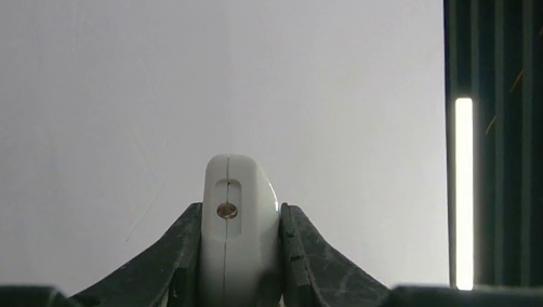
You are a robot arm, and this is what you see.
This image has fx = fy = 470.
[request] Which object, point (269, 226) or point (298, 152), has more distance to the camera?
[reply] point (298, 152)
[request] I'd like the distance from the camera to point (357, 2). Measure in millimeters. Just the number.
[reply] 802
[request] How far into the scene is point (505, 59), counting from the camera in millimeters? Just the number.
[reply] 2836
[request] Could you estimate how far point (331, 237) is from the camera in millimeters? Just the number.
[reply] 834
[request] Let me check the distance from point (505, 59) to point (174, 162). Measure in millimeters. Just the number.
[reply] 2672
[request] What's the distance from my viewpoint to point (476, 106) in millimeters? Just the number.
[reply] 2909
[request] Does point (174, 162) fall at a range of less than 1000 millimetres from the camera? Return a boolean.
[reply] True
